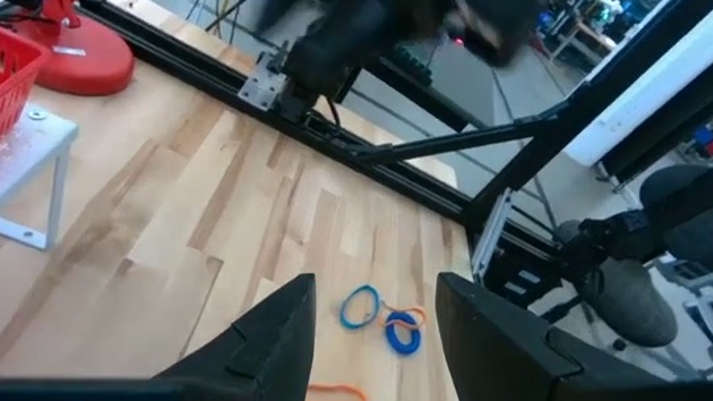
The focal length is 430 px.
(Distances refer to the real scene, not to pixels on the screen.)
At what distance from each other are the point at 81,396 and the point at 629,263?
71.19 inches

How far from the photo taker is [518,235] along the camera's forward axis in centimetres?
81.0

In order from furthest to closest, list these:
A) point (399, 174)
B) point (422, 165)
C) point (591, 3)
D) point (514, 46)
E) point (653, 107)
point (591, 3)
point (653, 107)
point (422, 165)
point (399, 174)
point (514, 46)

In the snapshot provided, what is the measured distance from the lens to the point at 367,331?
19.31 inches

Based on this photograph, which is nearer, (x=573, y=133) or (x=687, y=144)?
(x=573, y=133)

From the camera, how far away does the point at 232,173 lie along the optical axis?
1.819ft

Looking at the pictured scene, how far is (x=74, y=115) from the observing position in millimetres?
482

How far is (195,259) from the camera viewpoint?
438mm

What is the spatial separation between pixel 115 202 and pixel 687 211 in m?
0.80

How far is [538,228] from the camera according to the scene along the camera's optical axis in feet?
2.92

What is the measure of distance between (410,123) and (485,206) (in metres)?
2.05

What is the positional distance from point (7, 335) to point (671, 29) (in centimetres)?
75.3

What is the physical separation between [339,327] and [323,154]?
1.012 ft

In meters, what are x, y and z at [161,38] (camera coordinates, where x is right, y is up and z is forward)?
(-0.299, 0.247, 0.647)

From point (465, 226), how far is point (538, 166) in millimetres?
159

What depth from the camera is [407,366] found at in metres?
0.49

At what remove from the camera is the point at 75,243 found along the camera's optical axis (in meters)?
0.38

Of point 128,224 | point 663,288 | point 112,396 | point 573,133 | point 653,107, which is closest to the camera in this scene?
point 112,396

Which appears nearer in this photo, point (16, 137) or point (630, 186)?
point (16, 137)

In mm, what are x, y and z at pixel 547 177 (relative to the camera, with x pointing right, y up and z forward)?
(1589, 191, 3617)

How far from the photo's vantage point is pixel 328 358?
1.440 ft

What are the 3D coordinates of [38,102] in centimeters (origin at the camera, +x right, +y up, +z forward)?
(-36.0, 11.1, 46.9)

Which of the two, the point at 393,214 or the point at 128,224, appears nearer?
the point at 128,224
